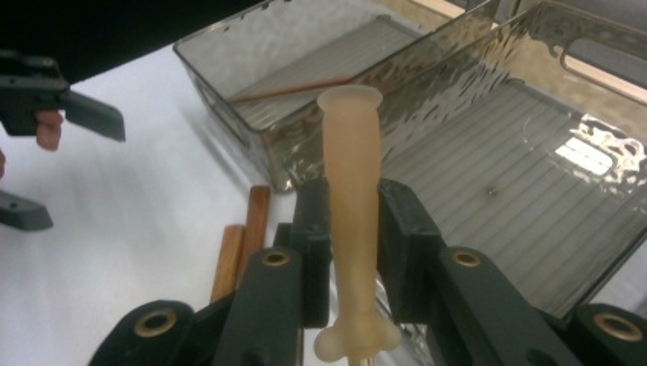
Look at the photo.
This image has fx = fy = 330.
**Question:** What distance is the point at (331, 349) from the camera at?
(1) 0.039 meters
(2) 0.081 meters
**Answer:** 2

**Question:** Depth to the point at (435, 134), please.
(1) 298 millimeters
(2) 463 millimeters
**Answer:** 1

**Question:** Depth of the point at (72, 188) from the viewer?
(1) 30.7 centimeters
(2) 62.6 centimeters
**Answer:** 1

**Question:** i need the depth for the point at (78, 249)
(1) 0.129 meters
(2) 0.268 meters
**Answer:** 2

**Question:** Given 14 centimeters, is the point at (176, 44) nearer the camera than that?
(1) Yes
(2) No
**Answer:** 2

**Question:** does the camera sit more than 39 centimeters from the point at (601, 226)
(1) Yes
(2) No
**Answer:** 2

